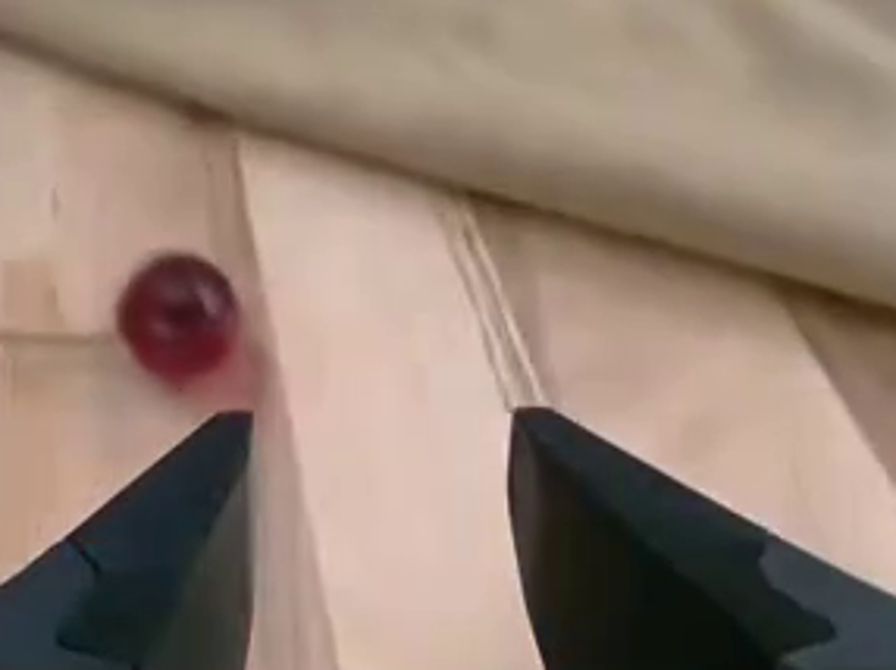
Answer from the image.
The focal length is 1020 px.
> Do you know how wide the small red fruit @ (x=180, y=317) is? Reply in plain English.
Looks like 2.4 cm.
